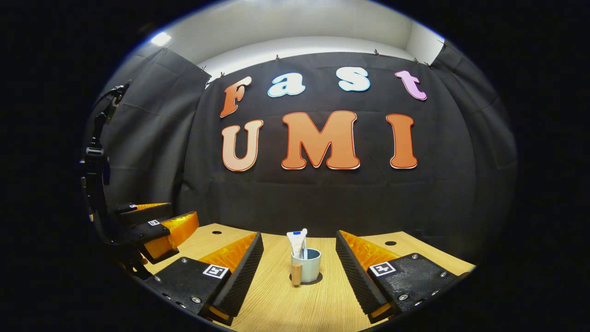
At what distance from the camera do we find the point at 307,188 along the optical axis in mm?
709

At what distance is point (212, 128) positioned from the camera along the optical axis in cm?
90.3

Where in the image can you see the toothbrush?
(300, 236)

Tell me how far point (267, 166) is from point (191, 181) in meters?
0.61

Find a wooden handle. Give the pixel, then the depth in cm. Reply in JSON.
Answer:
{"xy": [296, 274], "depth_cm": 26.7}

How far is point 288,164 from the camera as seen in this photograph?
2.411 feet

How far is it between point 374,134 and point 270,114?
577 millimetres

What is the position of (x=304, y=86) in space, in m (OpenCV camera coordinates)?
(0.050, -0.568, 0.744)

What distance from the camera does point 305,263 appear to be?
303 millimetres

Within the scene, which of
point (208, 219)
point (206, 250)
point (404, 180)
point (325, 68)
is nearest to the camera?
point (206, 250)

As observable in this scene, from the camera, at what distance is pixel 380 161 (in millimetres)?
622

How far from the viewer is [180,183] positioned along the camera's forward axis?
0.81m

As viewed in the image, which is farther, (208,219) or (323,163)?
(208,219)

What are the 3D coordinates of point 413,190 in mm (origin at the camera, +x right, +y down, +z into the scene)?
(595, 110, 568)

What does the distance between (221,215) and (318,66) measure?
1.28 meters

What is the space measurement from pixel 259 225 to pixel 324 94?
0.92m

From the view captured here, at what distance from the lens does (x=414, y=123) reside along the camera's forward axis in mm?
572

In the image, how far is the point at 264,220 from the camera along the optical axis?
757 mm

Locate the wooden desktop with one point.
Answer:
(276, 304)

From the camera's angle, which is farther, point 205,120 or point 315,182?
point 205,120
